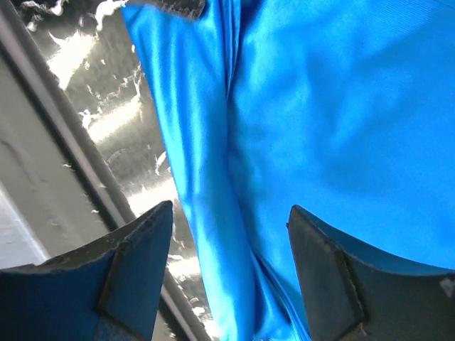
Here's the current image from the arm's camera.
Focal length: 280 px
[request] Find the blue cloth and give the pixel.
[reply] (284, 127)
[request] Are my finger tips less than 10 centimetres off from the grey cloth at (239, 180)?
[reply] The camera can't see the grey cloth from here.
